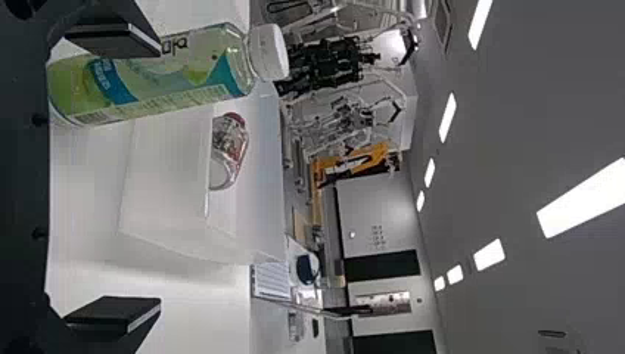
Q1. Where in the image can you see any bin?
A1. <168, 199>

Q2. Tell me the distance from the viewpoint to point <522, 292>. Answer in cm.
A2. approx. 365 cm

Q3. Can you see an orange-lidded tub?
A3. no

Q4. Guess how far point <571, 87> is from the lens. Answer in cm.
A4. approx. 254 cm

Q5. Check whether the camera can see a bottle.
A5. yes

